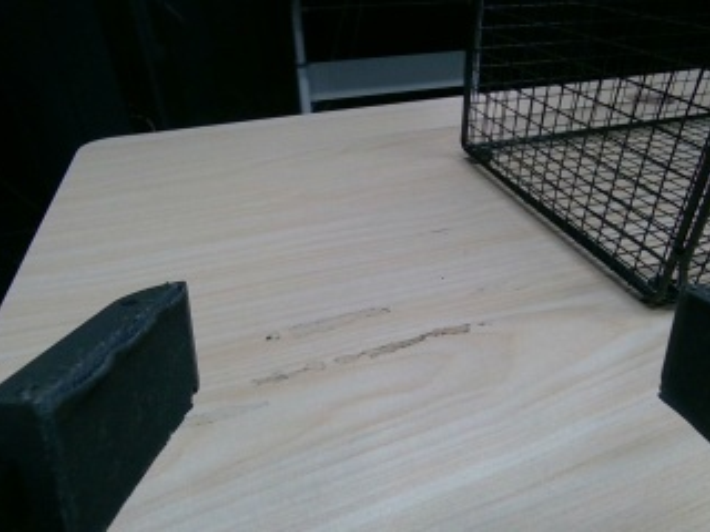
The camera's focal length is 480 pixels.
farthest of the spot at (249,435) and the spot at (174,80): spot at (174,80)
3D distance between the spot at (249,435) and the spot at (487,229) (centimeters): 18.3
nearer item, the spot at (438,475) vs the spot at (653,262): spot at (438,475)
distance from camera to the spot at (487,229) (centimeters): 28.9
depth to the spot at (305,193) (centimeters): 34.7
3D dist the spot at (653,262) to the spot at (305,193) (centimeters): 22.4
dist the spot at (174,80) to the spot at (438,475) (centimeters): 217.1
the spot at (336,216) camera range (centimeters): 31.6
